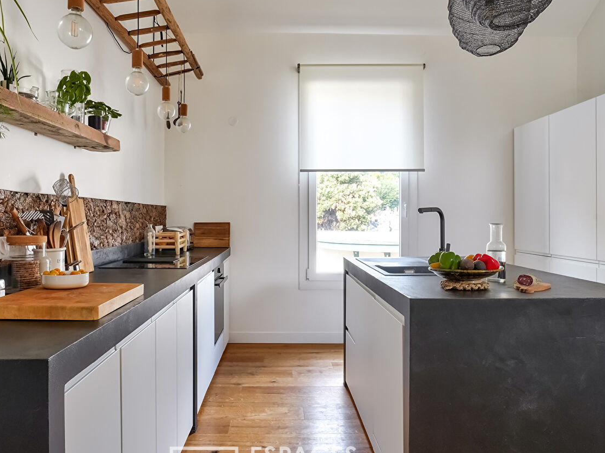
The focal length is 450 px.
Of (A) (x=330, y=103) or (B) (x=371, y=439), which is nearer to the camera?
(B) (x=371, y=439)

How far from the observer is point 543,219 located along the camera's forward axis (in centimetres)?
391

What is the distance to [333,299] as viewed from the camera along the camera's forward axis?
429 cm

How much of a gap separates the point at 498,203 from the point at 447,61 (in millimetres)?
1429

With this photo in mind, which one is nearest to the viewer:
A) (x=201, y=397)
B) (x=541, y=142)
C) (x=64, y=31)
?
(x=64, y=31)

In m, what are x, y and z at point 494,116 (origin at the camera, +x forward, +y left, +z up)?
(4.33, -1.81, 1.04)

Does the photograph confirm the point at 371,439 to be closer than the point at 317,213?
Yes

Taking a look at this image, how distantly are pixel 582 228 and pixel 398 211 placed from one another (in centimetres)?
148

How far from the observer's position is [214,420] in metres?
2.59

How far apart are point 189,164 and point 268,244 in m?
1.06

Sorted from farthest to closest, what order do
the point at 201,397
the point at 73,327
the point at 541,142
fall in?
1. the point at 541,142
2. the point at 201,397
3. the point at 73,327

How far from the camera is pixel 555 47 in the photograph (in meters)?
4.38

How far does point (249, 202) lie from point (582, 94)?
327 centimetres

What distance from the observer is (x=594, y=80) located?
4132 mm

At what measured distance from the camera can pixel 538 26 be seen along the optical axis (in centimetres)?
426

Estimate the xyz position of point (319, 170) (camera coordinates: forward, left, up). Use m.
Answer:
(4.15, -0.15, 0.52)

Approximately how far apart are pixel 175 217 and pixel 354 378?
91.3 inches

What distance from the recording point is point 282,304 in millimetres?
4271

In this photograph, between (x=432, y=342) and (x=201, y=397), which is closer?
(x=432, y=342)

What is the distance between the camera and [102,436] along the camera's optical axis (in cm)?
114

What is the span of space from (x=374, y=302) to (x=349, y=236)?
218 centimetres

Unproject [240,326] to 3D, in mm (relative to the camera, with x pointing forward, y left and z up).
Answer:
(4244, 593, -953)

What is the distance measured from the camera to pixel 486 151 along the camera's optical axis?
4.34 m
